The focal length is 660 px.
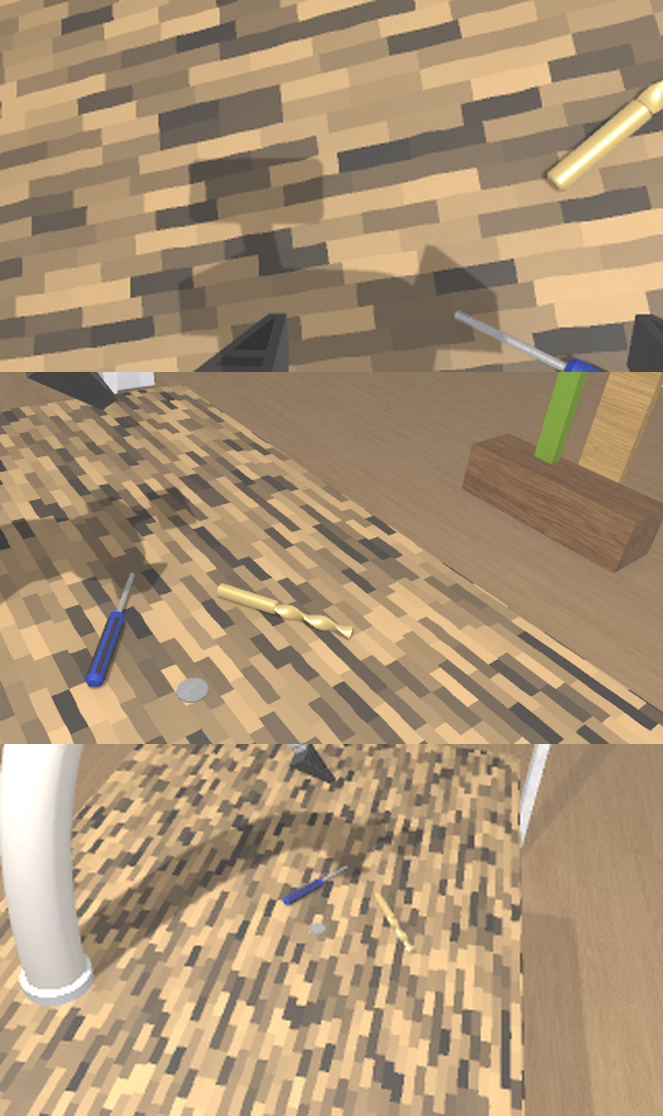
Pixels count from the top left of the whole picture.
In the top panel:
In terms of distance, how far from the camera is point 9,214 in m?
0.445

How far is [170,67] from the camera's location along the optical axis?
429 millimetres

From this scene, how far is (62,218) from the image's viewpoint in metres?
0.431

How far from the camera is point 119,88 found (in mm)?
439

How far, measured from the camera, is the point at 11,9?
1.597 ft

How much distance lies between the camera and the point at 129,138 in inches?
16.84

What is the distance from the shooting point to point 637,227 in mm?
317

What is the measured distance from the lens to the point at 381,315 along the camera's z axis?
13.74 inches

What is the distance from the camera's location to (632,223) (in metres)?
0.318
